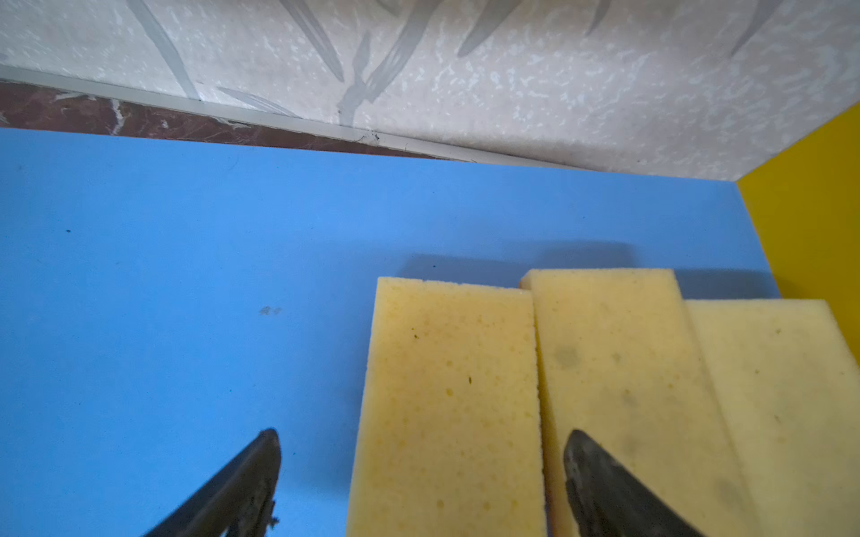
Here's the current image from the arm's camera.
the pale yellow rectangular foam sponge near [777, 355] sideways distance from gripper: right 161 mm
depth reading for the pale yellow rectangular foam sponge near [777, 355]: 134 mm
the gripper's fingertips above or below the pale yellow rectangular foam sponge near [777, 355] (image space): below
